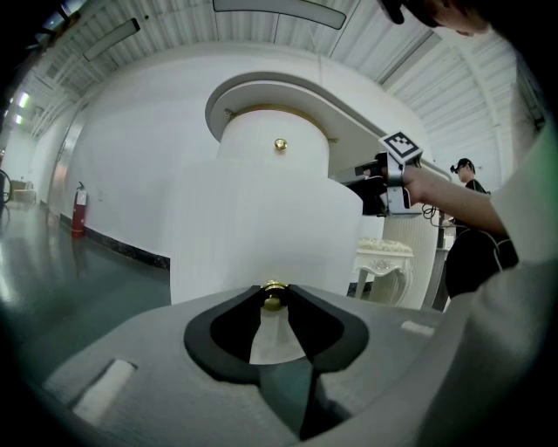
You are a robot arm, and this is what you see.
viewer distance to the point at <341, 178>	23.5 cm
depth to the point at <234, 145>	28.0 cm
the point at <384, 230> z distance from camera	56.6 cm
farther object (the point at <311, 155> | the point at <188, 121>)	The point at <188, 121>
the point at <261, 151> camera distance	26.2 cm
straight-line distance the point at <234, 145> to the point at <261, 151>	7.7 cm
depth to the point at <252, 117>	27.3 cm
